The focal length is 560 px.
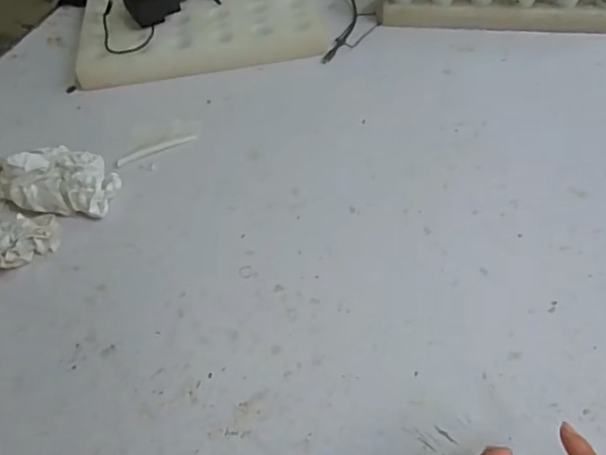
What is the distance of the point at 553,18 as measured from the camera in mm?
829

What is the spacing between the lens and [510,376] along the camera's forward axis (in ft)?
1.628

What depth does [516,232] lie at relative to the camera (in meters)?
0.597

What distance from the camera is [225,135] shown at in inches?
29.47

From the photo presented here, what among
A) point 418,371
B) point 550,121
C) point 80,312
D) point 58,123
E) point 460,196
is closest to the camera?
point 418,371

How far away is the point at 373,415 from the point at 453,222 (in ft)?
0.784

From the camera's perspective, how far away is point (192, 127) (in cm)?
76.7

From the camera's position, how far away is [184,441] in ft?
1.573

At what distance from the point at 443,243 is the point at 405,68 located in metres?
0.326

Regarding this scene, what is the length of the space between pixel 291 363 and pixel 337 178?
251 mm

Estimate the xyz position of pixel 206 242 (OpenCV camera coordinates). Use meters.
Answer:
(-0.107, 0.016, 0.626)

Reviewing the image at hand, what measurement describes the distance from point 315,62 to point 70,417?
584 mm

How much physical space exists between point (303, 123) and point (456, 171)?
0.706 ft

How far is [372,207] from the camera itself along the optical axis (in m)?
0.641

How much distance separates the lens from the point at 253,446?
47.3 cm

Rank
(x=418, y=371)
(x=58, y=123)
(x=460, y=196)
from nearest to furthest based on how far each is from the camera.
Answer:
(x=418, y=371), (x=460, y=196), (x=58, y=123)

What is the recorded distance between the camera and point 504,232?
599 mm

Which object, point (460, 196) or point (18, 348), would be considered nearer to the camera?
point (18, 348)

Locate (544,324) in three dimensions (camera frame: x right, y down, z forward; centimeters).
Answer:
(23.1, 9.2, 52.6)

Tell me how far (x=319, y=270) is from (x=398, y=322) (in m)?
0.101

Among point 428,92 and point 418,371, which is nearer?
point 418,371

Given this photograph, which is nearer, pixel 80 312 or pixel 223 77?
pixel 80 312

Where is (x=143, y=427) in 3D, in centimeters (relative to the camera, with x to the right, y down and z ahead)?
(-13.8, 17.4, 49.1)
